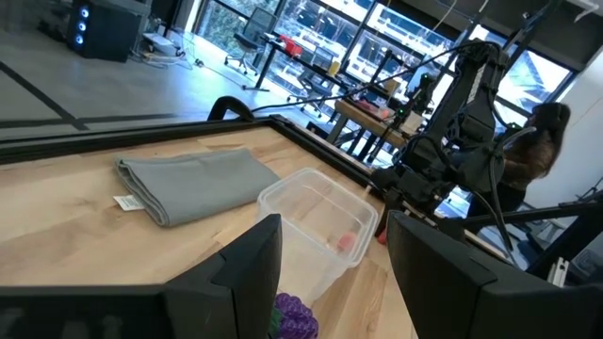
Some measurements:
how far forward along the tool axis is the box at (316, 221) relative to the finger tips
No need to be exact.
13 inches.

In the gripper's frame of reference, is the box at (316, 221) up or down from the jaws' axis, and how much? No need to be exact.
7 inches down.

